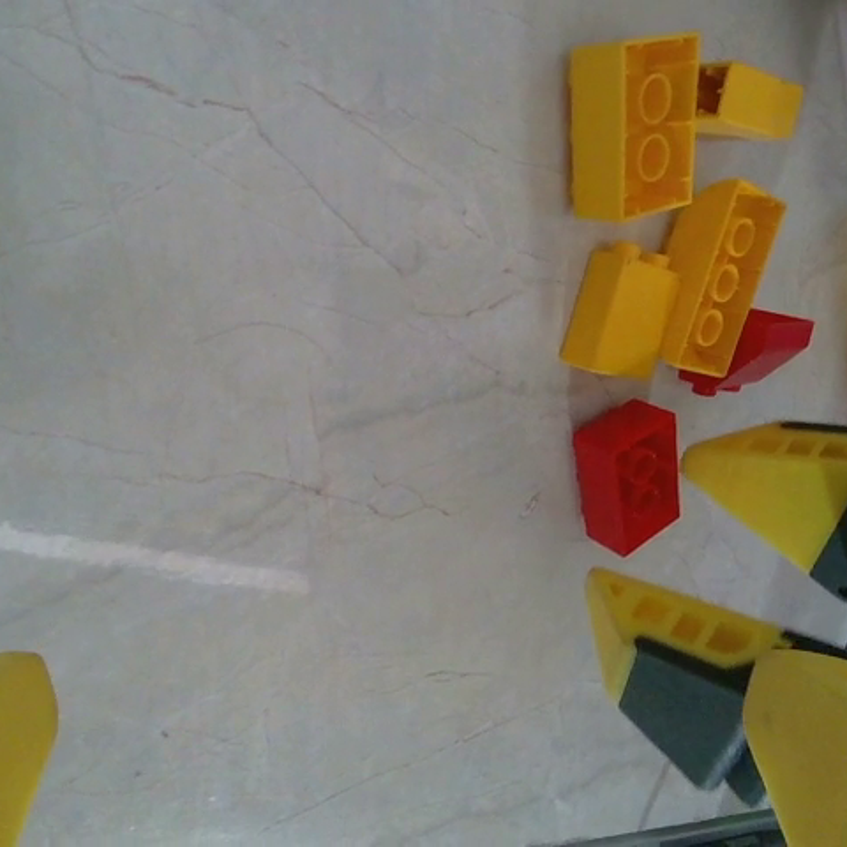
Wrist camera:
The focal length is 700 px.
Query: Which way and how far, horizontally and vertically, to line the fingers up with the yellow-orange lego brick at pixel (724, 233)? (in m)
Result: 0.112 meters right; 0.028 meters up
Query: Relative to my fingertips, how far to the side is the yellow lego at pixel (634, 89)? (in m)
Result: 0.066 meters right
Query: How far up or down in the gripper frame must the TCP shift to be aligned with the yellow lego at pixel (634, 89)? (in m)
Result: 0.073 meters up
